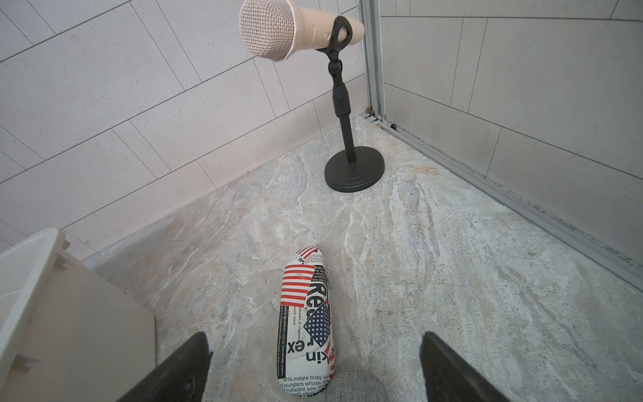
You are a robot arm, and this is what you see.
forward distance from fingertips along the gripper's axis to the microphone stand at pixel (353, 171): 33.9 cm.
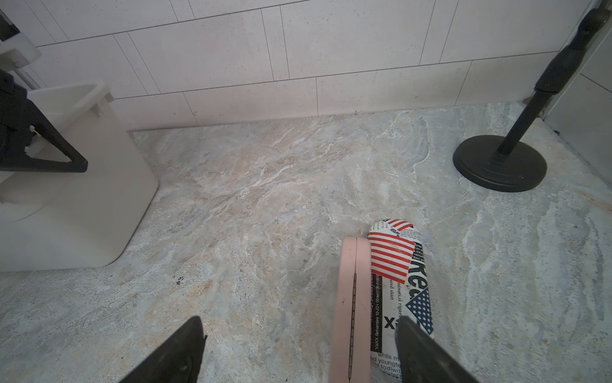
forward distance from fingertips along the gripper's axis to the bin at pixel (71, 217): 16.4 cm.
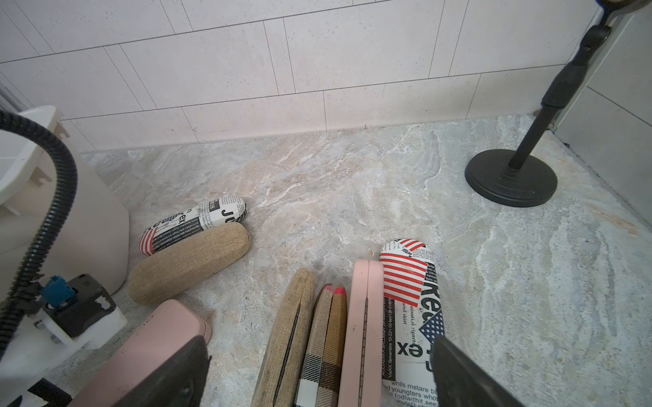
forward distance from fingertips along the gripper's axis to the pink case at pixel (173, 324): 11.8 cm.
